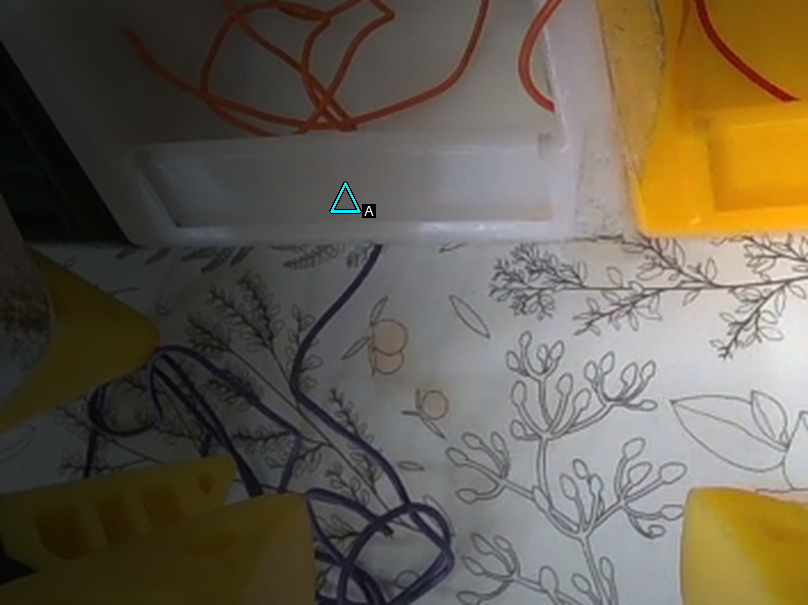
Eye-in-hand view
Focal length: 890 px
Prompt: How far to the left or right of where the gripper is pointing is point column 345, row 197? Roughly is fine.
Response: 3 centimeters left, roughly.

